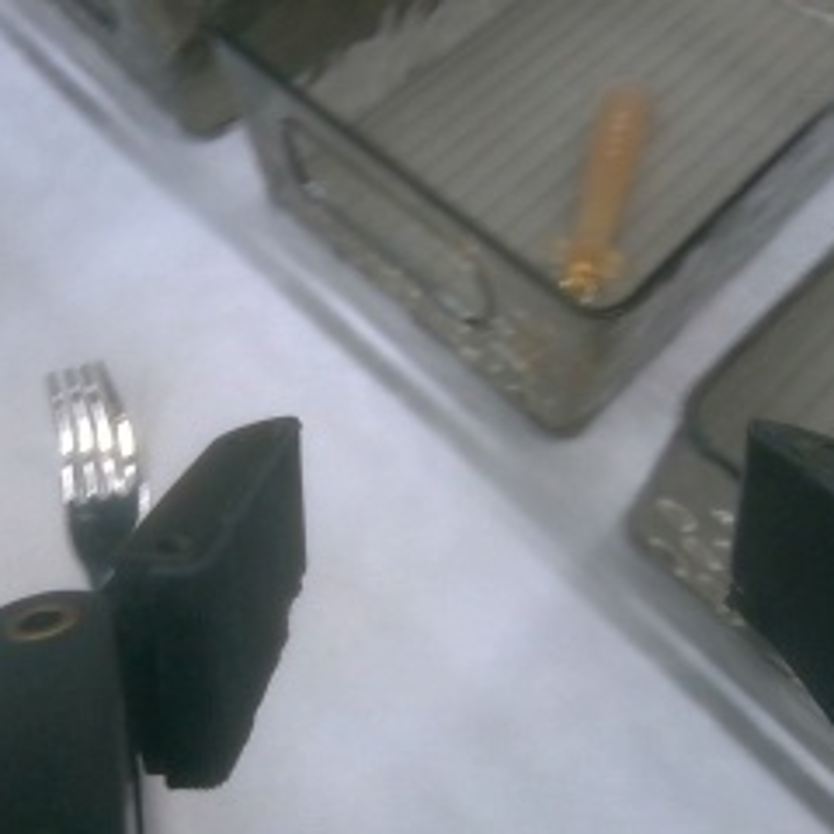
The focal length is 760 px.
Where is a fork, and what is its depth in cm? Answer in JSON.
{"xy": [105, 495], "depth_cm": 23.4}
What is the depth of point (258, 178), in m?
0.29
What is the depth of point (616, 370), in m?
0.22
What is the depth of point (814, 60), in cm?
30.6
